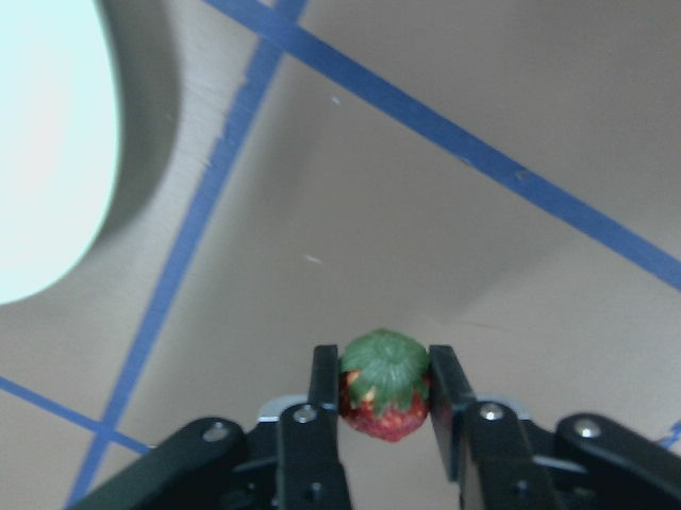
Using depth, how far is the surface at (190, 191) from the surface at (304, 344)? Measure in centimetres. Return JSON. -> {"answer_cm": 8.6}
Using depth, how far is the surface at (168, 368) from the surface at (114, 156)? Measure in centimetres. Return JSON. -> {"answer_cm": 11.6}
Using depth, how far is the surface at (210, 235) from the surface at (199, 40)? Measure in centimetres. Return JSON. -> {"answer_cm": 7.7}
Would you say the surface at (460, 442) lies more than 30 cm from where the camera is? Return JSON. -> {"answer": false}
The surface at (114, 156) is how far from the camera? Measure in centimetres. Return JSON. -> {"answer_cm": 17.9}
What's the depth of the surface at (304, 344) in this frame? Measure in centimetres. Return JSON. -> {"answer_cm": 23.2}
